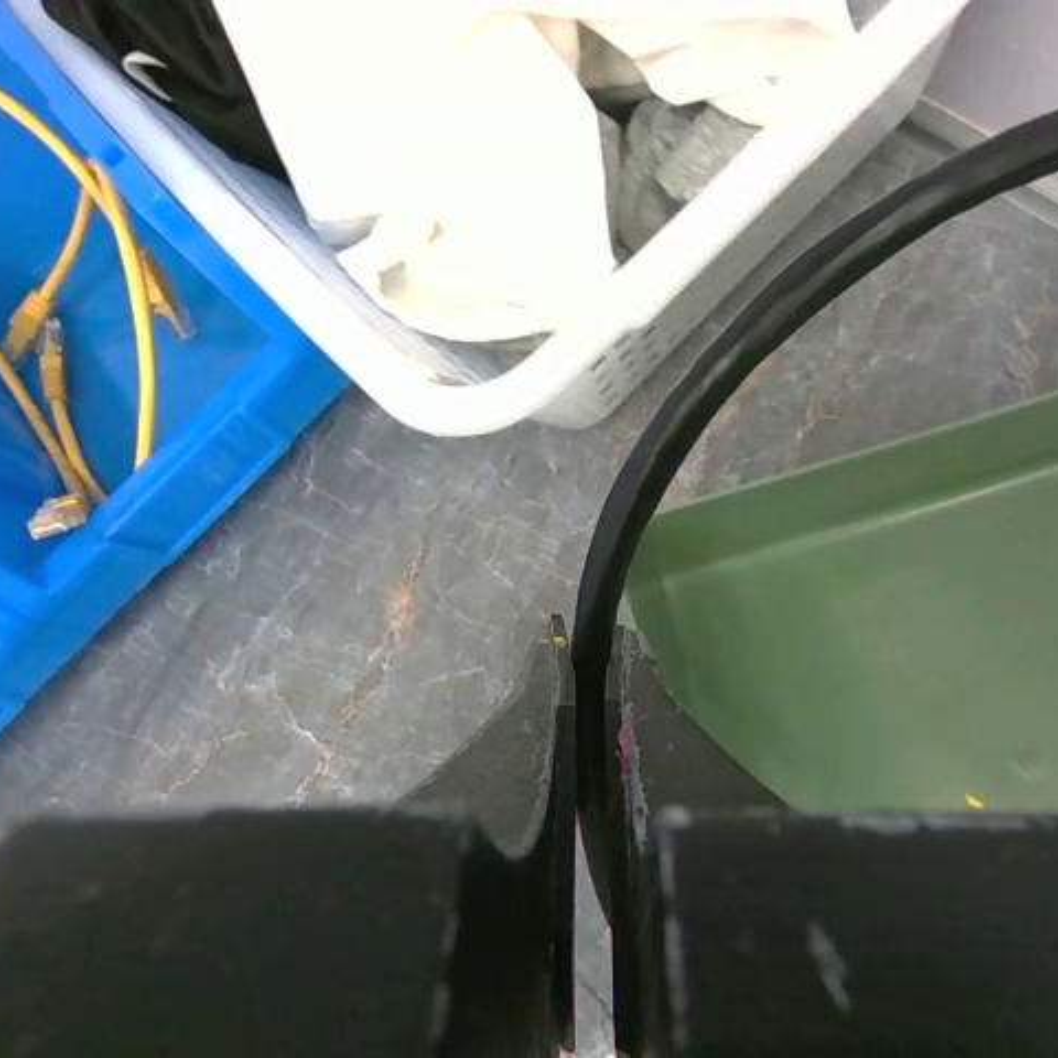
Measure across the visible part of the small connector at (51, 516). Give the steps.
Real span ≈ 2.4 cm
Opposite edges: (26, 525), (87, 505)
Span in the image = √((87 - 26)² + (525 - 505)²) = 64 px
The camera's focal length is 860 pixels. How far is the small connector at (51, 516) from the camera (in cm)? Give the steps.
Distance from the camera = focal length · real span / span in the image = 860 · 2.4 / 64 = 32.2 cm
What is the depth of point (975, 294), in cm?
30.8
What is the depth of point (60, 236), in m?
0.426
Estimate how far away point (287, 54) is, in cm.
28.6
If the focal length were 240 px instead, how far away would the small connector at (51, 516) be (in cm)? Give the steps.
Distance from the camera = focal length · real span / span in the image = 240 · 2.4 / 64 = 9.0 cm
